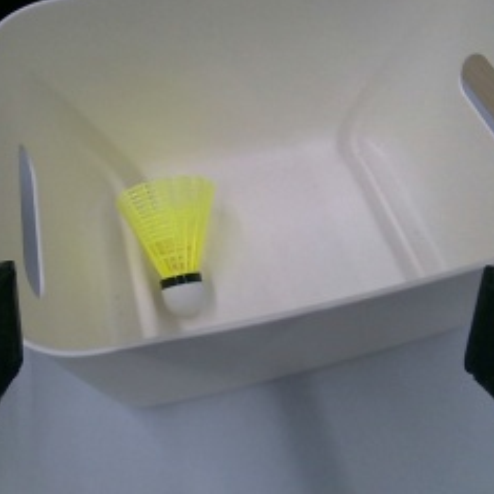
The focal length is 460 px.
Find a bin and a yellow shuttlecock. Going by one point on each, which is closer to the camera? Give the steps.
Bin: at (299, 125), depth ≈ 34.1 cm
Yellow shuttlecock: at (173, 236), depth ≈ 29.2 cm
Depths: 29.2 < 34.1
Answer: yellow shuttlecock
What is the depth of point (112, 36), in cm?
25.1
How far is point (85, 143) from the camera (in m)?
0.30
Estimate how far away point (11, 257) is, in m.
0.18
